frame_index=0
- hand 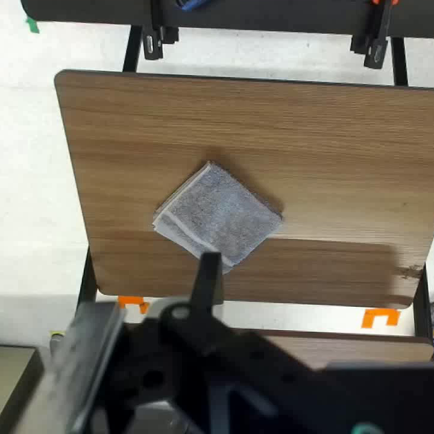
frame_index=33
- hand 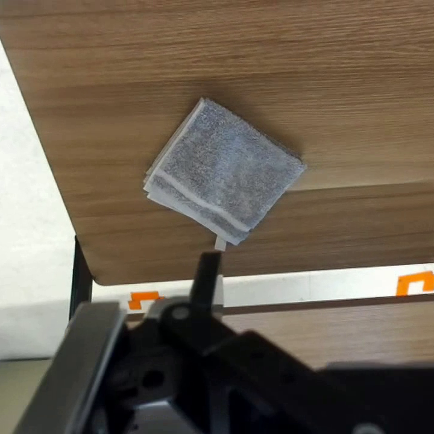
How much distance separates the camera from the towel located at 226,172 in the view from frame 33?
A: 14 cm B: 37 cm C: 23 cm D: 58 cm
D
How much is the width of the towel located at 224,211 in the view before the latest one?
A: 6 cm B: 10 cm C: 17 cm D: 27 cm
C
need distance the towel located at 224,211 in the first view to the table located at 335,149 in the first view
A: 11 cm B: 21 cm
B
